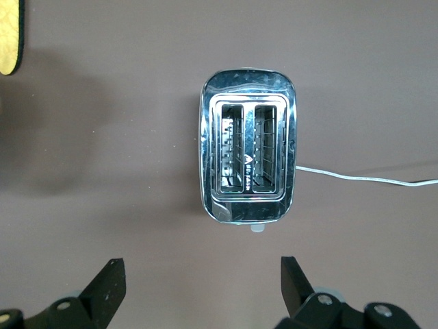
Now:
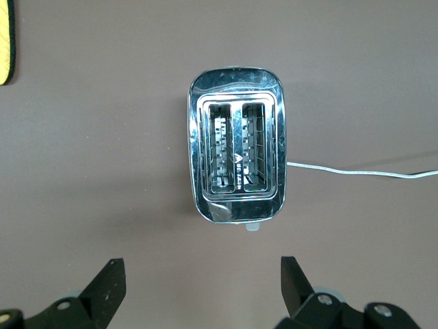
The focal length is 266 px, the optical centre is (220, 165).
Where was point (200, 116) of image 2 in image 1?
[213, 115]
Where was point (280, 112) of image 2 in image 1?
[292, 115]
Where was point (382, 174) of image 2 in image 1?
[384, 181]
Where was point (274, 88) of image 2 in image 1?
[286, 91]
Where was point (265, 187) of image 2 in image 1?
[274, 189]
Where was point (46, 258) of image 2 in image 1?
[45, 252]
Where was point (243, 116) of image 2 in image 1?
[254, 118]
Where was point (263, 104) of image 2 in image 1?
[274, 107]
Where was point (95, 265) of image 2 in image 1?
[95, 261]
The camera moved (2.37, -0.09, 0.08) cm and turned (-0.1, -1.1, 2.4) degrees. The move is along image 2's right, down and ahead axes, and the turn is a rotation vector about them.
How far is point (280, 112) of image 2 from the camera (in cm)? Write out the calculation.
In image 1: (292, 115)
Lens distortion: small
With the camera's turn undone = (292, 115) rotated by (0.1, 1.1, -2.4) degrees = (295, 111)
Shift in x = 295 − 280 = 15 px
Pixels from centre = 295 − 220 = 75 px
Depth = (focal length × move right − pixels from centre × move ahead) ÷ shift = (266 × 2.37 − 75 × 0.08) ÷ 15 = (630.42 − 6) ÷ 15 = 624.42 ÷ 15 = 41.6 cm
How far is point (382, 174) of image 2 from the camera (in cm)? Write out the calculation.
In image 1: (384, 181)
Lens distortion: small
With the camera's turn undone = (384, 181) rotated by (0.1, 1.1, -2.4) degrees = (392, 174)
Shift in x = 392 − 382 = 10 px
Pixels from centre = 392 − 220 = 172 px
Depth = (focal length × move right − pixels from centre × move ahead) ÷ shift = (266 × 2.37 − 172 × 0.08) ÷ 10 = (630.42 − 13.76) ÷ 10 = 616.66 ÷ 10 = 61.7 cm
